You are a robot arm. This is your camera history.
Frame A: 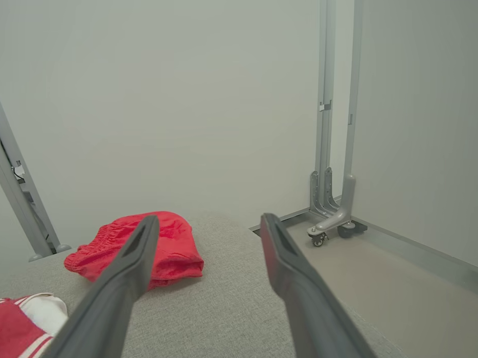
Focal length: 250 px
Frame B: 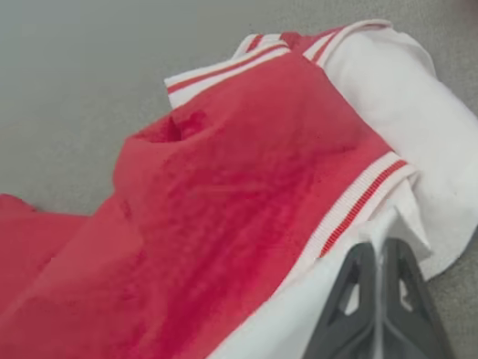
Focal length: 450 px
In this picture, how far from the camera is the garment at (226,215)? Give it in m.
~0.174 meters
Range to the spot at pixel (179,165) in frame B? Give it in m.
~0.177 meters
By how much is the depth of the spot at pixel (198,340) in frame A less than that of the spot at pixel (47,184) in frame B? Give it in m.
0.139 meters
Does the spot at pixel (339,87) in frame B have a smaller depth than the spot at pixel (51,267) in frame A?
yes
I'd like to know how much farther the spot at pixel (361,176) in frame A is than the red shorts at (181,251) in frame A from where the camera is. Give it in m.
~0.613 meters
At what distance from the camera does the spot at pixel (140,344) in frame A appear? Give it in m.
~0.241 meters
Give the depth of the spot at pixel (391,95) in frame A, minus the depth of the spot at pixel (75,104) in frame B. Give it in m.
0.314 meters
